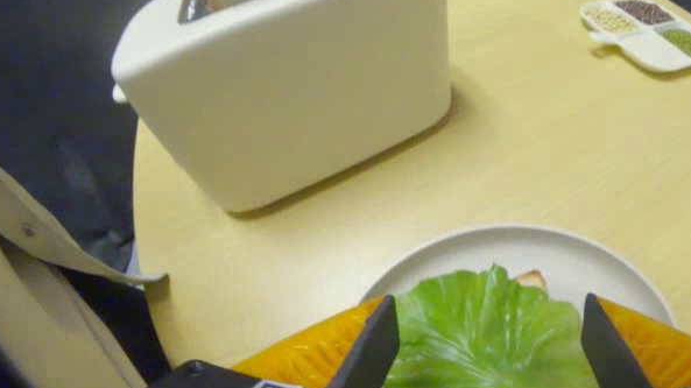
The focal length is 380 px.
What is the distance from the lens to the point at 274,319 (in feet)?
0.840

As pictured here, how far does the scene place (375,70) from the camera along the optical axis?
0.751ft

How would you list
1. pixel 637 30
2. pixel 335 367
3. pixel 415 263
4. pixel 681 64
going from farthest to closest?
pixel 637 30 > pixel 681 64 > pixel 415 263 > pixel 335 367

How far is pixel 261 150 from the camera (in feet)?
0.824

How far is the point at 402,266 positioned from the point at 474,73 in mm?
231

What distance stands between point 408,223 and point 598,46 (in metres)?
0.316

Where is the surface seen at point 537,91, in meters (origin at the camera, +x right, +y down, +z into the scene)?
(0.172, -0.109, 0.305)

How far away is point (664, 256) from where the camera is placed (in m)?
0.198

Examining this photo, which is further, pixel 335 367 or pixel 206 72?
pixel 206 72

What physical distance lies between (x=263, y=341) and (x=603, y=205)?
0.896ft

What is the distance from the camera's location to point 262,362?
0.107 metres

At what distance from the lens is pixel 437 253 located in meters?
0.222

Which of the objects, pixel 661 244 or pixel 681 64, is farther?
pixel 681 64

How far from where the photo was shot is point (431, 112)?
0.286 m

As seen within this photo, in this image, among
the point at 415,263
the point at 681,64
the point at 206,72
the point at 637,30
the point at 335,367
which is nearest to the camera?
the point at 335,367

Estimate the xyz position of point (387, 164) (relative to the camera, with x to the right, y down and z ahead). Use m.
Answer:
(0.033, -0.026, 0.299)

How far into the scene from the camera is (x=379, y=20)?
197 mm

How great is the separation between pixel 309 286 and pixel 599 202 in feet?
0.735

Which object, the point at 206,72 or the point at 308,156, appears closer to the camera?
the point at 206,72

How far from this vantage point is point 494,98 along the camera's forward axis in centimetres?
31.2

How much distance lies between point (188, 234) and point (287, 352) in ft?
0.767

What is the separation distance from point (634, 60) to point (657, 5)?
181mm

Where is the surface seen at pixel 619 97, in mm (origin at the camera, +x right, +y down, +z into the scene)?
(251, -105, 279)
